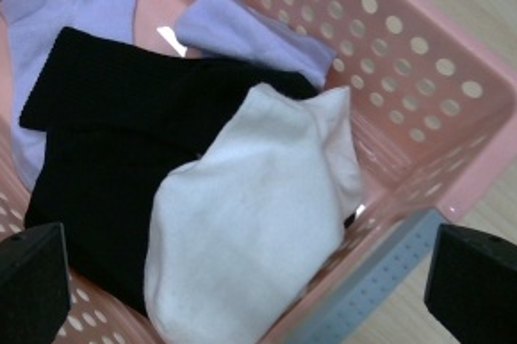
- Pick the pink perforated basket located at (446, 109) as your reference: is the white cotton sock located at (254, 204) to the left or to the right in the frame?
= left
- Fingers open to 5cm. Is the white cotton sock narrow enough for them? True or false?
= False.
- In the image, to move the pink perforated basket located at (446, 109) to the white cotton sock, is the direction down or up?
= down
